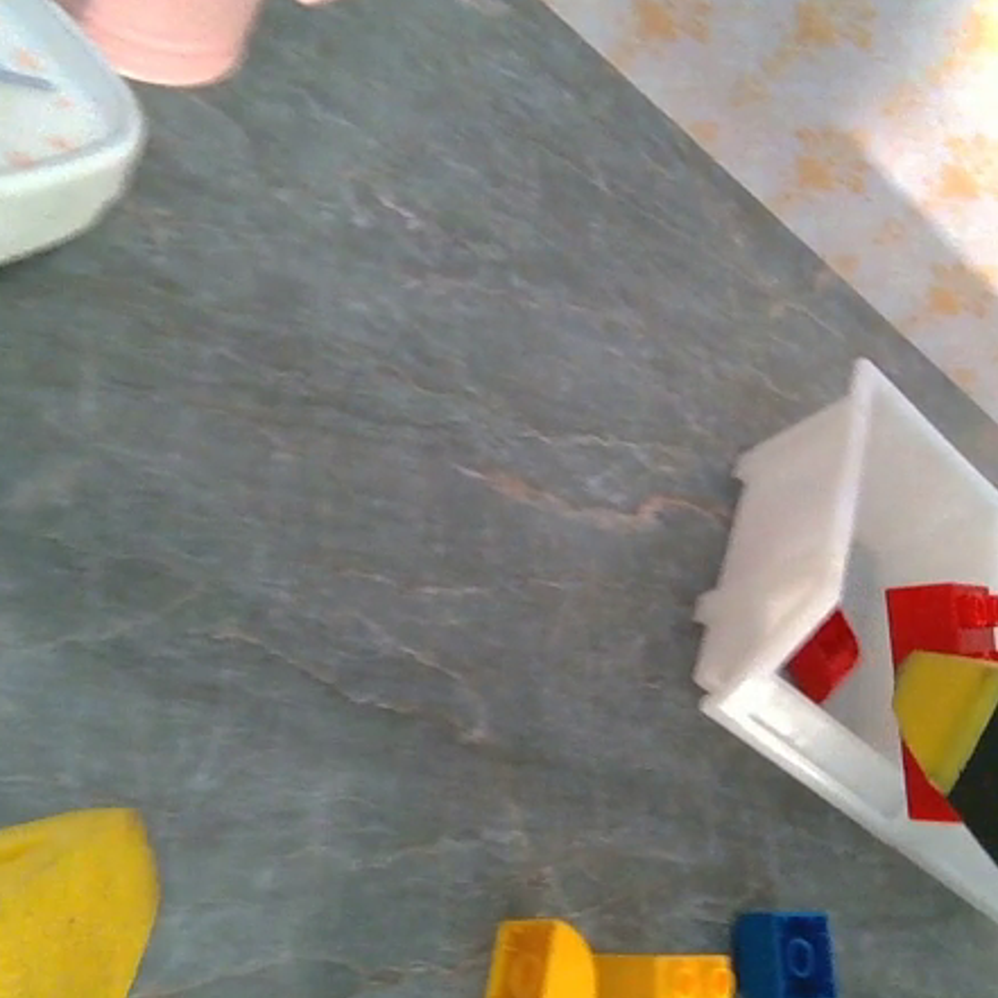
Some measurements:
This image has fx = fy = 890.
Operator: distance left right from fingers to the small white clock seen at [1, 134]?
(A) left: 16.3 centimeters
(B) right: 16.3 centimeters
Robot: A
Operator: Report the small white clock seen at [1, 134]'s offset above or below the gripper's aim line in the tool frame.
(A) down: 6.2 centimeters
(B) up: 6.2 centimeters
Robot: B
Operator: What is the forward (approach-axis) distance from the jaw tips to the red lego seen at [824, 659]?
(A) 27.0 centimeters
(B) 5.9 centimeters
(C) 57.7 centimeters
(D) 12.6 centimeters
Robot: A
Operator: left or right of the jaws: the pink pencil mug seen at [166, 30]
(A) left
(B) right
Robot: A
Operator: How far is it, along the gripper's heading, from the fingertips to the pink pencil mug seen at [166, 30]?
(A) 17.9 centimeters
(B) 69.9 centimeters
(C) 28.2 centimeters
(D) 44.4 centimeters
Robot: C
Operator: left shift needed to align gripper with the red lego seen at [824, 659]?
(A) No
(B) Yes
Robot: A
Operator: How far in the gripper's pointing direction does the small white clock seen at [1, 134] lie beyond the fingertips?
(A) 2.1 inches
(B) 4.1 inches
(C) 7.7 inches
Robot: C
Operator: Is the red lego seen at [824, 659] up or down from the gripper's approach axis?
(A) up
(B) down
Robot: B
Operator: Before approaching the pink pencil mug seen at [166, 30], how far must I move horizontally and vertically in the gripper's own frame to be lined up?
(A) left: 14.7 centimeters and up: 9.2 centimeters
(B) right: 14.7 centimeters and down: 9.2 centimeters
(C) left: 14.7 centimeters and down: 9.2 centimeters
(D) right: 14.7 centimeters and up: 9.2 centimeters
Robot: A
